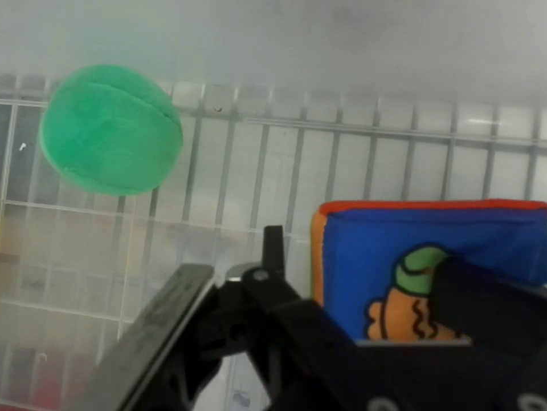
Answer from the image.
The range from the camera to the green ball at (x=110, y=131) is 8 in.
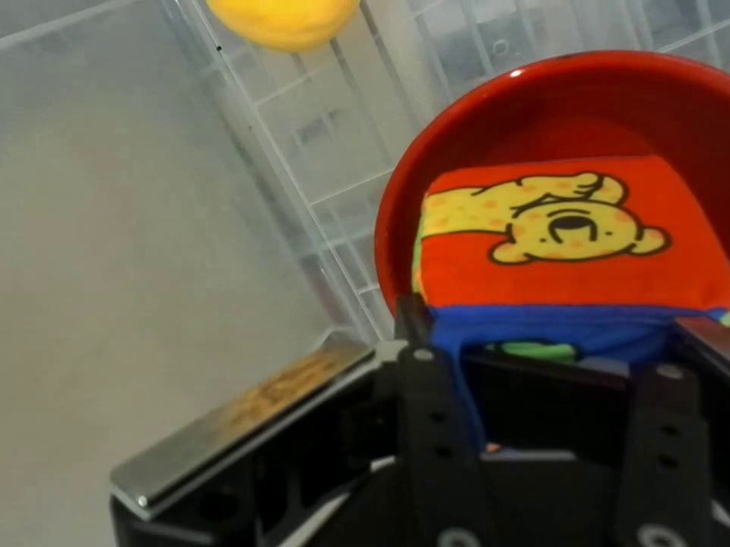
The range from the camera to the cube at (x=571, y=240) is 6 in.
